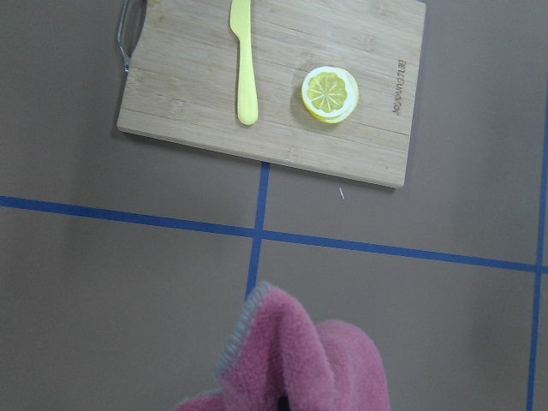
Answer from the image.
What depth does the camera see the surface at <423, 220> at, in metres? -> 0.500 metres
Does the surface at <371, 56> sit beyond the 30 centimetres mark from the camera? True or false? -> True
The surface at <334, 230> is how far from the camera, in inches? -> 18.5 inches
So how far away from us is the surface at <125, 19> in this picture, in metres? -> 0.426 metres
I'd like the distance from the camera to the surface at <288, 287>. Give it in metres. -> 0.450 metres
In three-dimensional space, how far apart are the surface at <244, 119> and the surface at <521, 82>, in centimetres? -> 40.6 centimetres
